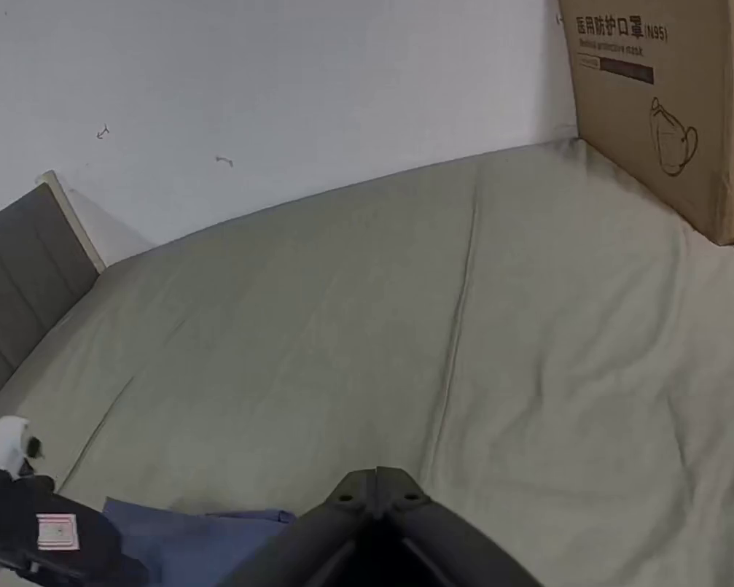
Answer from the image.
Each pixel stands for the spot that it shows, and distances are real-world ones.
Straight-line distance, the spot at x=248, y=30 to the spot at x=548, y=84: 75.0 cm.
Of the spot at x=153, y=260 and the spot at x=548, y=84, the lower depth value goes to the spot at x=548, y=84.
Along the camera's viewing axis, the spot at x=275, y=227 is 94.9 cm out.
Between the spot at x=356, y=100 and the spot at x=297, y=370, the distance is 73.0 cm.
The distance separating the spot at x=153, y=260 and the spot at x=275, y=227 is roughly 41.0 cm.
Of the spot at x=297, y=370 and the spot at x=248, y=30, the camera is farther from the spot at x=248, y=30.
